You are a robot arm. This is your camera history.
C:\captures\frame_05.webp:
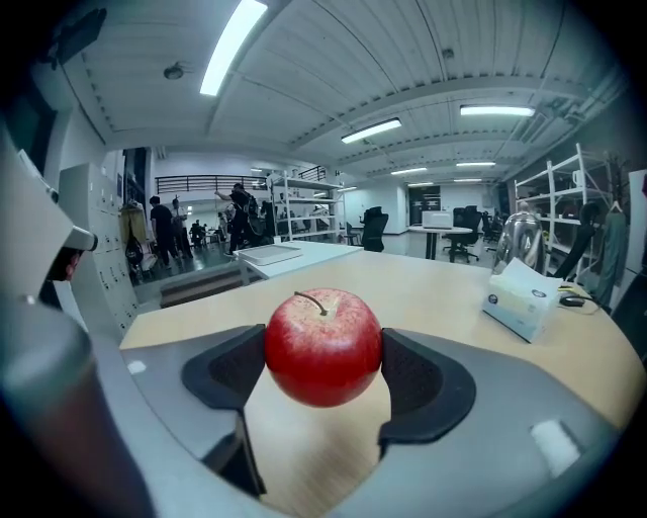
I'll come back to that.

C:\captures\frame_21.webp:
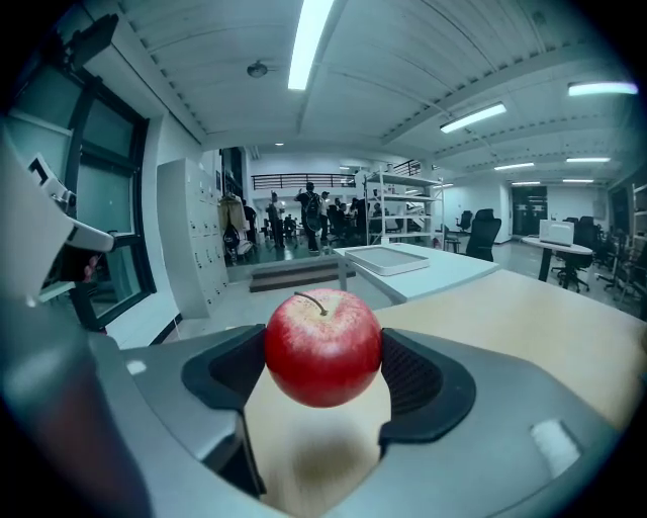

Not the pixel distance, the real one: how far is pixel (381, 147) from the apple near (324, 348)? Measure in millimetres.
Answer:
4053
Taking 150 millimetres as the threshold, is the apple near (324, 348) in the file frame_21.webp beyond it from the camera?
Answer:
No
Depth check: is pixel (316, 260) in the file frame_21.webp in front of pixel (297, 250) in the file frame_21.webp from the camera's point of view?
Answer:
Yes
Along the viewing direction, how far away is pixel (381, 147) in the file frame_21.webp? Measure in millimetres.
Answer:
2980
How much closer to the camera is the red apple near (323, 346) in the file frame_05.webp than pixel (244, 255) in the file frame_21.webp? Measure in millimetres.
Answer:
3106
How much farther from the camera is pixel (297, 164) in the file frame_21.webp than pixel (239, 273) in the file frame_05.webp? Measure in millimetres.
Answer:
2415
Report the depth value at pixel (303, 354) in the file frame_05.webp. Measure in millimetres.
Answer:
65
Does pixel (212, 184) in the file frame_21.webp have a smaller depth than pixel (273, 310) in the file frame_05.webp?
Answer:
No
